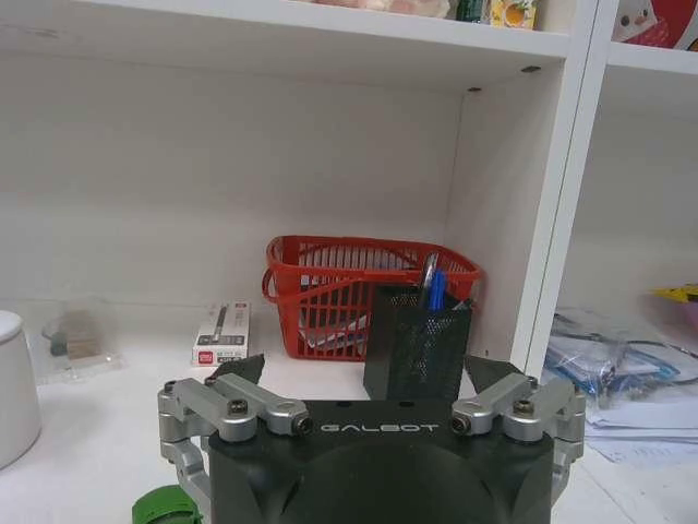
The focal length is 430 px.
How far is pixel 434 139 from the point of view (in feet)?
1.992

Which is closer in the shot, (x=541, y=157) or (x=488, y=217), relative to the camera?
(x=541, y=157)

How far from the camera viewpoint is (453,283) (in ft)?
1.582

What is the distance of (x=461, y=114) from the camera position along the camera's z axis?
0.598m

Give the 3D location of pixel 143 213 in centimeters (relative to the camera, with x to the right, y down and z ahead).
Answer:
(-27.9, -7.2, 59.1)

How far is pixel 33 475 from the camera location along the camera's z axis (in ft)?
0.974

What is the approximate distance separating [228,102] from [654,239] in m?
0.687

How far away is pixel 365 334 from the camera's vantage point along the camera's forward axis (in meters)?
0.487

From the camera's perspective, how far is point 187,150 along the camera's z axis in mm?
576

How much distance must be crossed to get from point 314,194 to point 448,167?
0.650 ft

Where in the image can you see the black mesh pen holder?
(417, 343)

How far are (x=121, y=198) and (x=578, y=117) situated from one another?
1.821ft

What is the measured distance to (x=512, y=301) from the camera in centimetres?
43.9

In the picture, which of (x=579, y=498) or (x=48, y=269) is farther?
(x=48, y=269)

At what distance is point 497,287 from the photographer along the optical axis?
47.0 centimetres

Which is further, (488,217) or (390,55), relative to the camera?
(488,217)

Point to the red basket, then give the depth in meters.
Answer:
[326,295], 0.464 meters

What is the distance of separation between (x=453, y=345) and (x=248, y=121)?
39.8 centimetres

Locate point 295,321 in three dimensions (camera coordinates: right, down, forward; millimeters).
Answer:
(-55, 63, 475)
